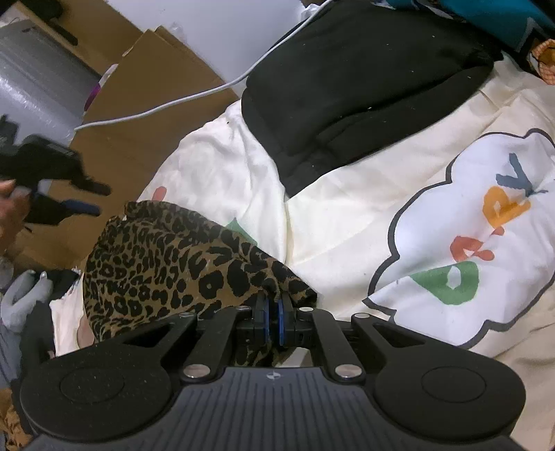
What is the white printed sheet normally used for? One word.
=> Bedding
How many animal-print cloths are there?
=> There is one animal-print cloth.
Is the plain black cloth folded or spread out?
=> The plain black cloth is folded.
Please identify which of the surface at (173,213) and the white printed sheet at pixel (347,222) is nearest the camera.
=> The white printed sheet at pixel (347,222)
